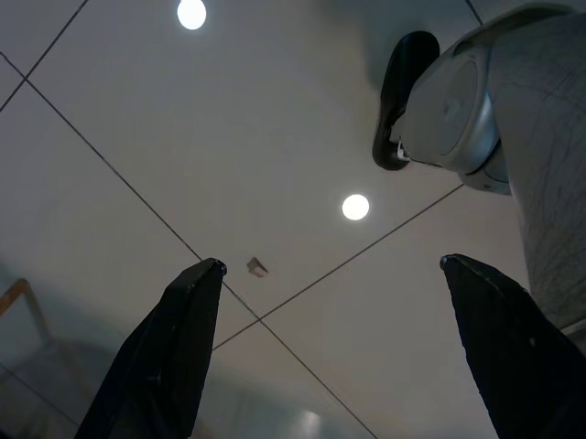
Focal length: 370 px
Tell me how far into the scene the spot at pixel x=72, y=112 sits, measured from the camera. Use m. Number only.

0.640

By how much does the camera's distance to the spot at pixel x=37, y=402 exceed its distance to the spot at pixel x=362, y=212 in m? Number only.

0.245

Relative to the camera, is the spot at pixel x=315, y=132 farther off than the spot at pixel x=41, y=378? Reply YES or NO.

NO

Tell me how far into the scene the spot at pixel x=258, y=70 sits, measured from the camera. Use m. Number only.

0.582

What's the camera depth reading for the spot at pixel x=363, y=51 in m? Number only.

0.562

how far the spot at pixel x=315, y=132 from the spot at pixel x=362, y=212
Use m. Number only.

0.163

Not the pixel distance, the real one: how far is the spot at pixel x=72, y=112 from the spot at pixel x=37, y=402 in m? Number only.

0.728

